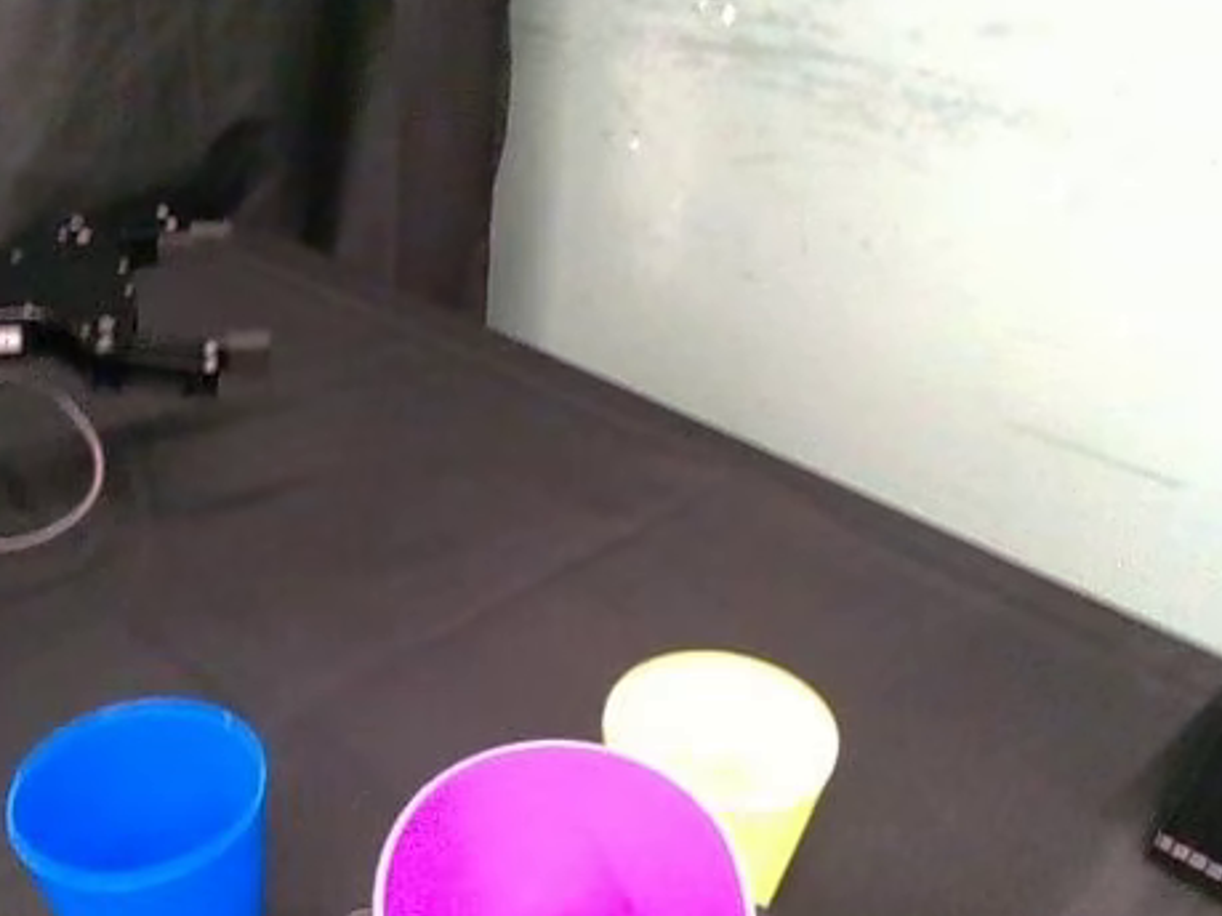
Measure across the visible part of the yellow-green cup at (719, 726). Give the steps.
Actual size ≈ 6.5 cm
Endpoints: (655, 659), (809, 821)
Size in pixels = √((809 − 655)² + (821 − 659)²) = 224 px
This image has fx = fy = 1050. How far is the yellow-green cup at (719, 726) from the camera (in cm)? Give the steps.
Depth = focal length × actual size / size in pixels = 1050 × 6.5 / 224 = 30.5 cm
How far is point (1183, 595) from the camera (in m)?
0.703
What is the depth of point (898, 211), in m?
0.758
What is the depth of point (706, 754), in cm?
29.6
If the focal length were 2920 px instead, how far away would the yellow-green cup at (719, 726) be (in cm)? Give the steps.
Depth = focal length × actual size / size in pixels = 2920 × 6.5 / 224 = 84.7 cm
